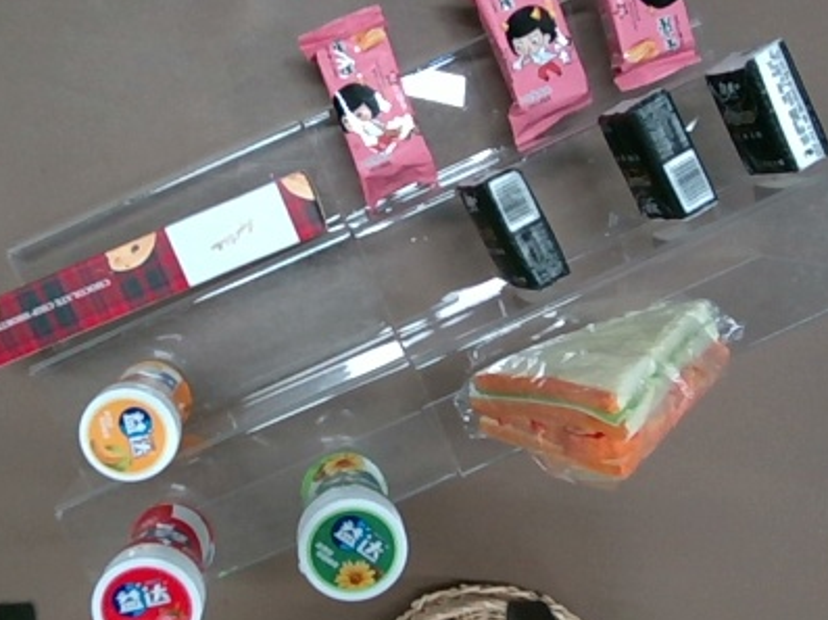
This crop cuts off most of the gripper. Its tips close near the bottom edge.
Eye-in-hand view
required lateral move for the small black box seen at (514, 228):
right
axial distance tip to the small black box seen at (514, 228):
32.4 centimeters
